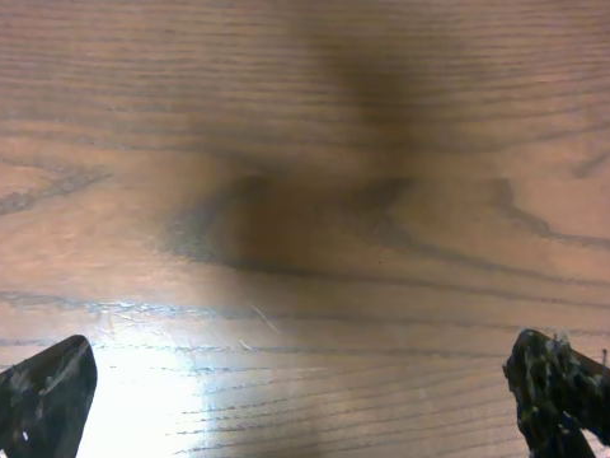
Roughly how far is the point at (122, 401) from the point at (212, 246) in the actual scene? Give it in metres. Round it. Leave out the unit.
0.08
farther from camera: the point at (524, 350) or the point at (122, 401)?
point at (122, 401)
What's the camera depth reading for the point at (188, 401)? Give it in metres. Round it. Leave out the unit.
0.20
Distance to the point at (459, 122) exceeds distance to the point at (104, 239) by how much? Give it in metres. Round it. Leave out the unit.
0.03
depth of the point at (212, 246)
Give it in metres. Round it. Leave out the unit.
0.21
